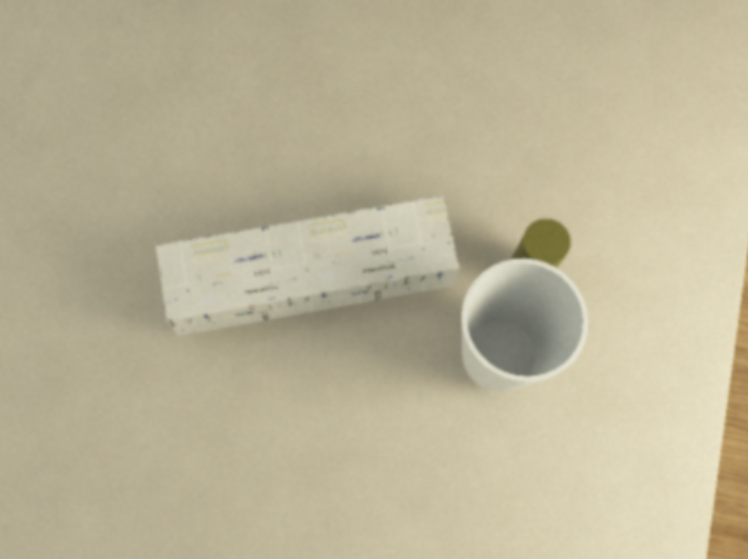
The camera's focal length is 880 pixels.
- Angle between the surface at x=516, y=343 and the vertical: 90 deg
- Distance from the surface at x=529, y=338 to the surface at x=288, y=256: 214 millimetres
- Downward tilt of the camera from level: 72 deg
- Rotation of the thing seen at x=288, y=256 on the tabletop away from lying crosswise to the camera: 11 deg
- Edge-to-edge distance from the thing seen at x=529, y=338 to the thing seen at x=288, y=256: 34 millimetres
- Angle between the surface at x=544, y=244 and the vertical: 90 deg
